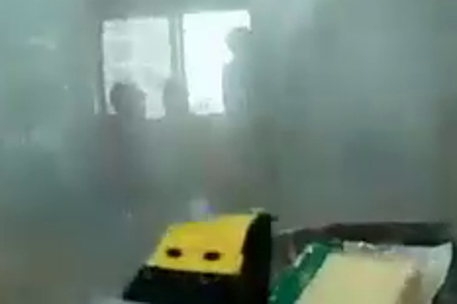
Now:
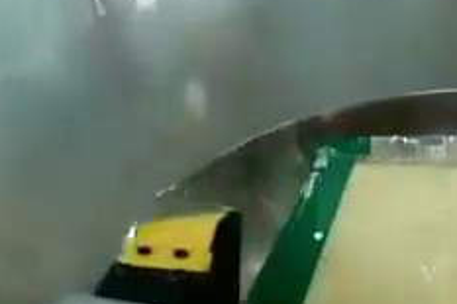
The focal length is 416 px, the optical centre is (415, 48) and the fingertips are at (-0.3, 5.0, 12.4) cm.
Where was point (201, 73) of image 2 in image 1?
[205, 187]
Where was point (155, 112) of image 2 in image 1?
[154, 210]
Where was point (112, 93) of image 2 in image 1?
[116, 185]
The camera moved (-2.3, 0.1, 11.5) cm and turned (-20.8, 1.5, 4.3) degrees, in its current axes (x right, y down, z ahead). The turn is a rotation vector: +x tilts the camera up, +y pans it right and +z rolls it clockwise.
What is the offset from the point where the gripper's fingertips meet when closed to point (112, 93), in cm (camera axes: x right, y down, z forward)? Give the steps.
In image 1: (116, 185)
Lens distortion: too large to triangulate
Depth ≈ 22.6 cm
Right of the camera ≈ -20.6 cm
Down from the camera ≈ 3.0 cm
From the fingertips = (right, down, depth) - fingertips = (-20.6, 3.0, 22.6) - (-0.3, 5.0, 12.4) = (-20.3, -2.0, 10.2) cm
Between the fingers? no
